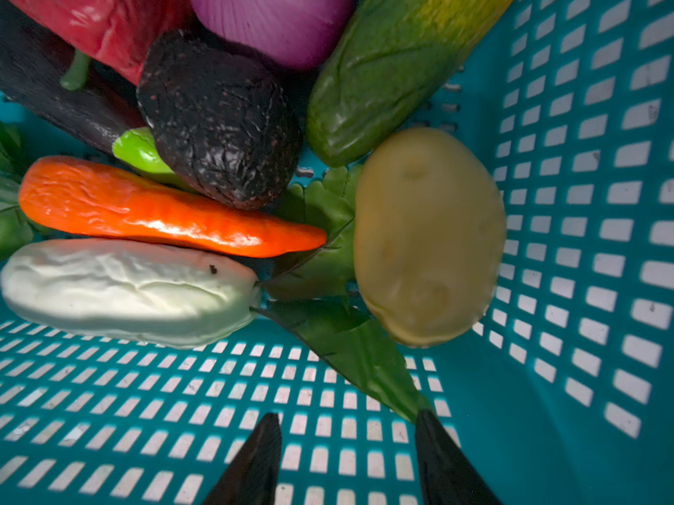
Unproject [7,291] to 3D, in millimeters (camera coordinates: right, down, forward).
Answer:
(-153, 17, 136)

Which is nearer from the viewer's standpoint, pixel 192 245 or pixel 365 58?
pixel 365 58

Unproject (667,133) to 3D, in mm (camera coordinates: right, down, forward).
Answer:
(95, -32, 80)

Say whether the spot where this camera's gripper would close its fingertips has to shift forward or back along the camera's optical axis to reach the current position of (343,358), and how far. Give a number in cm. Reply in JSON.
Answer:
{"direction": "forward", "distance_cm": 4.2}

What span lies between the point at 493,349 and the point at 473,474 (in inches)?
3.46

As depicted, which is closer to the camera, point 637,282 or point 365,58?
point 637,282

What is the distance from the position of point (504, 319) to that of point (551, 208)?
5.4cm

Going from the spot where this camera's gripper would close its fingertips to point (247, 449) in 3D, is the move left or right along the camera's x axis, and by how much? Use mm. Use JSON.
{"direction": "left", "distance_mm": 26}

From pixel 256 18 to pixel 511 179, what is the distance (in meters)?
0.129

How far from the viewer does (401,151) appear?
11.6 centimetres

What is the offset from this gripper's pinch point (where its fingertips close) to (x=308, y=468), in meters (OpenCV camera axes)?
(-0.012, 0.020, 0.010)

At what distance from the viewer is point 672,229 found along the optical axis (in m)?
0.078

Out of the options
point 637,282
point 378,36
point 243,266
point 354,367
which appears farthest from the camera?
point 243,266

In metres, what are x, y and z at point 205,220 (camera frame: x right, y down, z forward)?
(-0.064, -0.014, 0.143)

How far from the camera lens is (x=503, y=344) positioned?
14.0 cm

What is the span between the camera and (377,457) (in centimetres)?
10.6

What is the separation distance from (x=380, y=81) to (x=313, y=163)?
5.7 centimetres

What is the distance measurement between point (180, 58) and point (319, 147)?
61 millimetres

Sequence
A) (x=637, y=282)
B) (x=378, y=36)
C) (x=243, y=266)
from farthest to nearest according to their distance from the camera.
1. (x=243, y=266)
2. (x=378, y=36)
3. (x=637, y=282)

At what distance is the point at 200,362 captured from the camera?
5.69 inches

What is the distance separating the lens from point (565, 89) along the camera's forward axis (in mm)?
111

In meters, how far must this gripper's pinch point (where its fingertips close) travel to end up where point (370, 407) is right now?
0.036

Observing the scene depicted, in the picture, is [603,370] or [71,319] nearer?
[603,370]

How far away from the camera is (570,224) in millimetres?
108

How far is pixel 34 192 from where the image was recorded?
137 mm

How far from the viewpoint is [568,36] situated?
110mm

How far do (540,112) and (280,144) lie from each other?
11.1 cm
